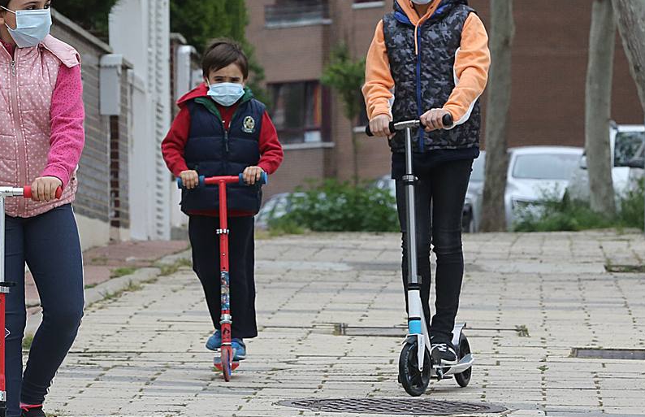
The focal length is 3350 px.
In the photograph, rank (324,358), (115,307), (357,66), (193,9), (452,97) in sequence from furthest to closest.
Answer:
(357,66) > (193,9) > (115,307) > (324,358) > (452,97)

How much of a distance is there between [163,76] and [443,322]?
84.7 ft

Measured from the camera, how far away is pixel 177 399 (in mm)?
13931

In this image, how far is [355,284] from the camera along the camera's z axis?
24393 millimetres

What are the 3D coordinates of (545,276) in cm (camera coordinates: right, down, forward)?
(172, 53, 2585)

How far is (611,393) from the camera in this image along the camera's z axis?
14404 millimetres

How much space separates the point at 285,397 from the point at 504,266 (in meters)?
14.1

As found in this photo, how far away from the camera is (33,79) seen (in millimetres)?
10559

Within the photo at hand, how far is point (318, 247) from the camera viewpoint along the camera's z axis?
33384 mm

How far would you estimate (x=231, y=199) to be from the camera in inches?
611

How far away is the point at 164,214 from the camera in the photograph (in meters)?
38.8

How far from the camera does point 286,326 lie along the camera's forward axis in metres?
19.1

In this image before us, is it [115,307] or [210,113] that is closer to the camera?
[210,113]

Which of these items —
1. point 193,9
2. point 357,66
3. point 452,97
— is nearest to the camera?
point 452,97

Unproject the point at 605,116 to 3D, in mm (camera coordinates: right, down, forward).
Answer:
(4378, -1419, 51732)

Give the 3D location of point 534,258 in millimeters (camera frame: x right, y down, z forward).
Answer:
(1905, 453, 30130)

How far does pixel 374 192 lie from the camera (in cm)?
4673

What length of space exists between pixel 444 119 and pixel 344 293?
9229 millimetres

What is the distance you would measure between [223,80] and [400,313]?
5.00 metres

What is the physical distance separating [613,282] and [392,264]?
4017 millimetres

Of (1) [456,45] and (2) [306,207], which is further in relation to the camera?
(2) [306,207]

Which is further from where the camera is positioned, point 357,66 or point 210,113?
point 357,66

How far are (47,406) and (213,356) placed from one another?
3094 millimetres
